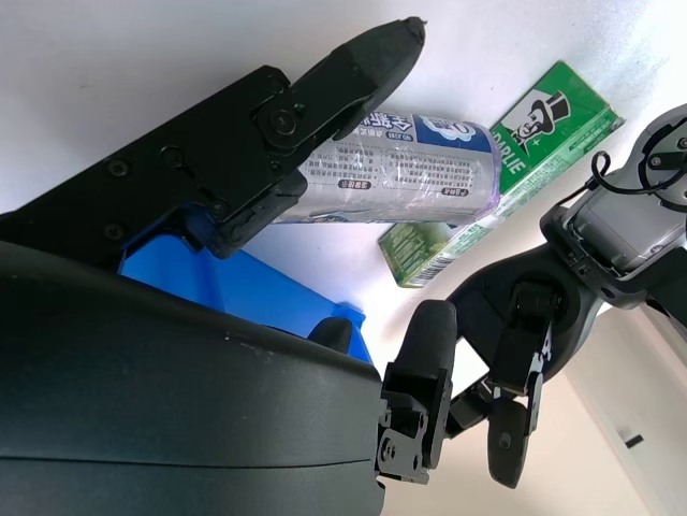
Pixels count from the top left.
(1) Find any pack. Give the pixel, then the depth in centimetres.
Solution: [397, 167], 15.0 cm
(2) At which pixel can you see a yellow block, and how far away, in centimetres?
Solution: I can't answer that: there isn't a yellow block in the photo.
